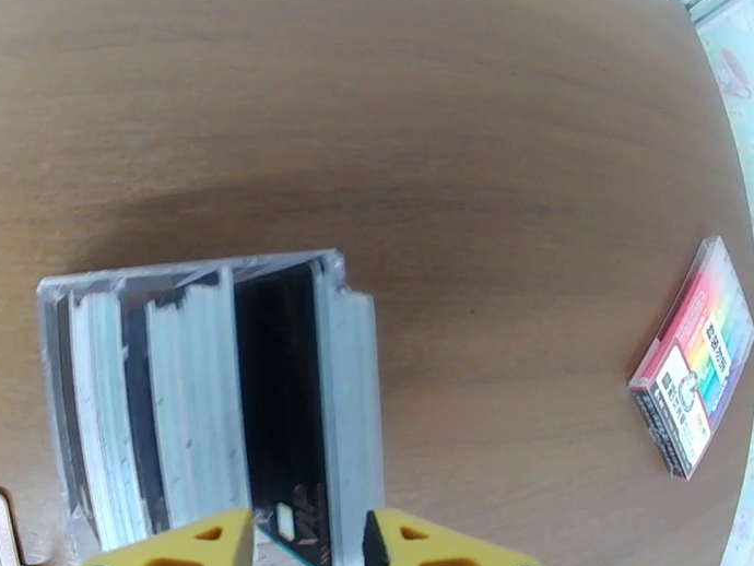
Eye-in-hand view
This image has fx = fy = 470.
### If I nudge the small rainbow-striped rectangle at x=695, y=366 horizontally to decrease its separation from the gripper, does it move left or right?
left

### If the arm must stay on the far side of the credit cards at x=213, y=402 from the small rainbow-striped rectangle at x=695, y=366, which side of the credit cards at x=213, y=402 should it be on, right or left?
left

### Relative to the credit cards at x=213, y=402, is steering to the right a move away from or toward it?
away from

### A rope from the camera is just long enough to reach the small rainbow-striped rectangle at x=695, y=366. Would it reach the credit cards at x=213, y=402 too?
yes

